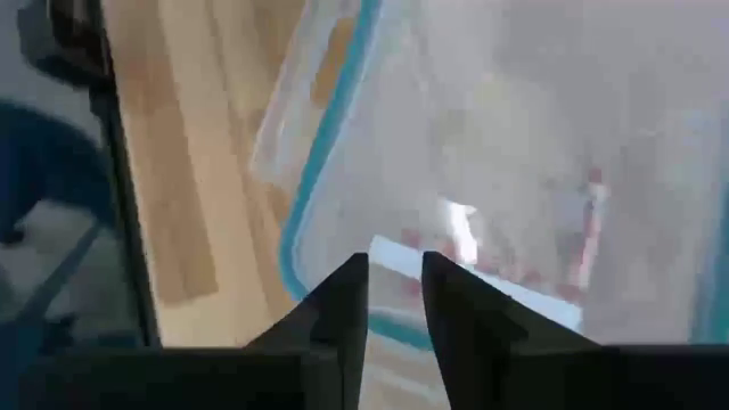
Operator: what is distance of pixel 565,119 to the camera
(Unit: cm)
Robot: 23.9 cm
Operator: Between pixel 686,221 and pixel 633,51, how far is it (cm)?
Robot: 11.2 cm
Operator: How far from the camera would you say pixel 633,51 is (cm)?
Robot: 23.7 cm
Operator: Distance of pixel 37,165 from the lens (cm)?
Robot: 29.1 cm
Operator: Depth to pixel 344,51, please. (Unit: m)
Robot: 0.270 m
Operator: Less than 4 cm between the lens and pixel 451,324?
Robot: No
